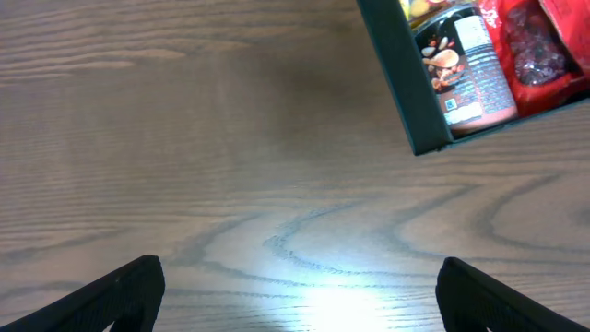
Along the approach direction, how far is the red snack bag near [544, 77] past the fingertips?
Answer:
Estimated 18.8 centimetres.
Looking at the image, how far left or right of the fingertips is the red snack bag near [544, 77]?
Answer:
Estimate: 20.9 centimetres right.
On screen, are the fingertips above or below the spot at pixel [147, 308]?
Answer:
In the photo, the fingertips are above the spot at pixel [147, 308].
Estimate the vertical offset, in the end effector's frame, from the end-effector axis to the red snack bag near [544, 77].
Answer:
I'd say 3.0 centimetres up.
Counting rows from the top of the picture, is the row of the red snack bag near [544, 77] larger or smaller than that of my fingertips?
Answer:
The row number is smaller for the red snack bag near [544, 77].
